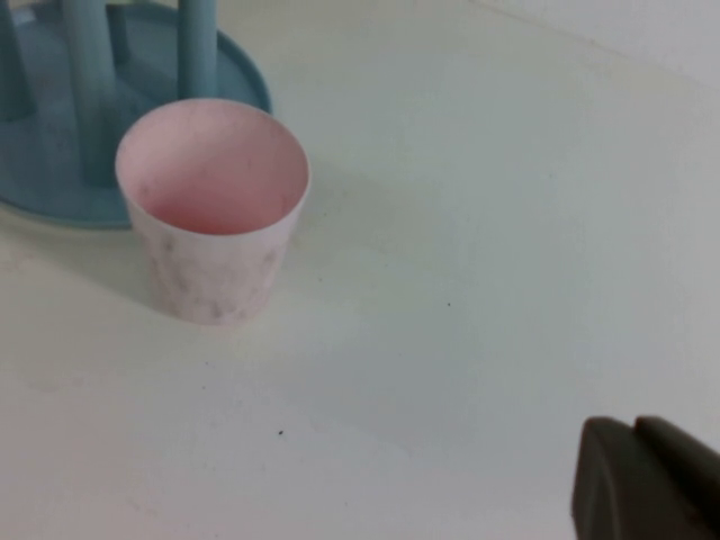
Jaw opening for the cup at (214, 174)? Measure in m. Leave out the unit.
0.074
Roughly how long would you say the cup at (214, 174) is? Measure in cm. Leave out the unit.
10.3
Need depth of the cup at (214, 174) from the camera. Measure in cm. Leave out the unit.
32.7
